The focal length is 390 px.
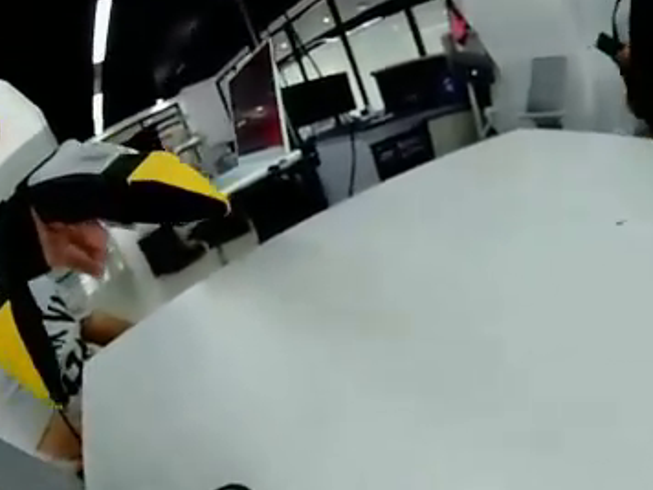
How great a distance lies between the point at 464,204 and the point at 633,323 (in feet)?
1.023

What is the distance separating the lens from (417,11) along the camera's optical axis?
2.843m

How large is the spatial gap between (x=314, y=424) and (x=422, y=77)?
2820 mm

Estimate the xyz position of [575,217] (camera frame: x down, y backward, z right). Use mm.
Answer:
(-45, -369, 271)

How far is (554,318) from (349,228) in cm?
34.8

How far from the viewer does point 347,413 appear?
0.754ft

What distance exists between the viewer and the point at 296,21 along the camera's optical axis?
362.6 centimetres

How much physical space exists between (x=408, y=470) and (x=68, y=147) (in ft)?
0.833

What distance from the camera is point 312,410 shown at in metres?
0.244

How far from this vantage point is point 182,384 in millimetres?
332

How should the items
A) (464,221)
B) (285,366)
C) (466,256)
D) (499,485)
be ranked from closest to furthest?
1. (499,485)
2. (285,366)
3. (466,256)
4. (464,221)

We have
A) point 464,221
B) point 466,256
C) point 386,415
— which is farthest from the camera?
point 464,221

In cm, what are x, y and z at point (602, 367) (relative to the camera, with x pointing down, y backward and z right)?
(6.6, -18.3, 16.8)

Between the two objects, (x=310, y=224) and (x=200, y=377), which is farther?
(x=310, y=224)

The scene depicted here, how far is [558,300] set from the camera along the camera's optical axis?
0.840 feet

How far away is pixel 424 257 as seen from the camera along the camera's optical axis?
0.390m

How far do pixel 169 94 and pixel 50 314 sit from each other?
4.144 metres

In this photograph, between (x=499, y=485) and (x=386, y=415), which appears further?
(x=386, y=415)

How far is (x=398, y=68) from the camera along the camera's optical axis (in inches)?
107.68

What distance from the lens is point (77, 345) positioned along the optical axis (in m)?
0.653

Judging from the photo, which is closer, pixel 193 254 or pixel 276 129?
pixel 276 129

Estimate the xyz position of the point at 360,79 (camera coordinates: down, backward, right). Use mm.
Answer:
(-1631, -3545, 290)

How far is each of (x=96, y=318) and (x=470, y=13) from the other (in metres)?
2.344
